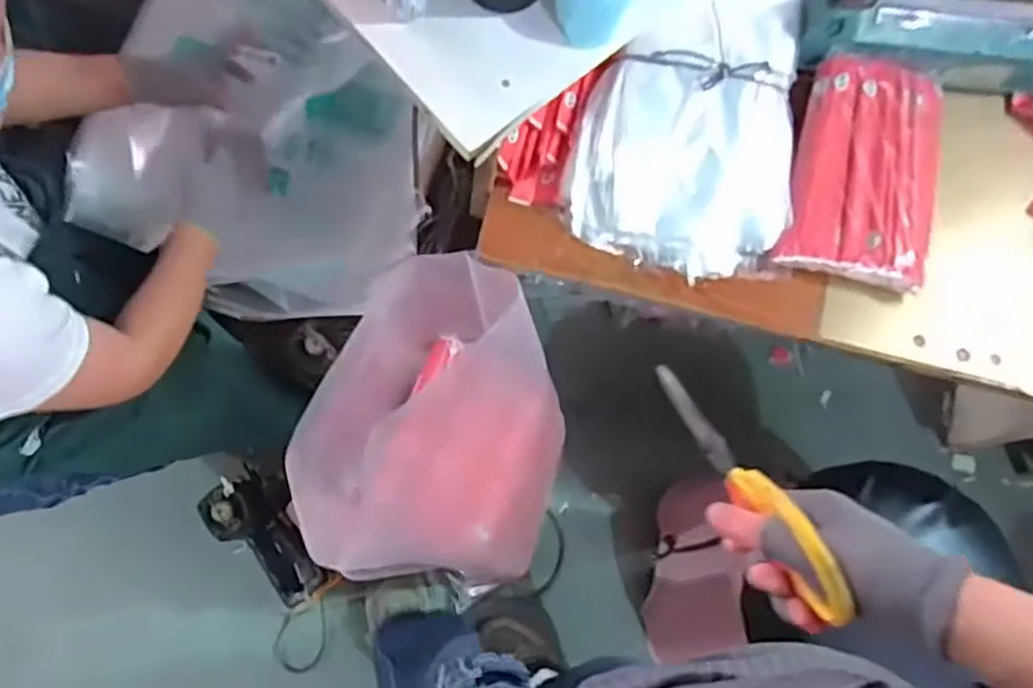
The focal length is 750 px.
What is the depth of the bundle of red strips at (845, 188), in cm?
81.6
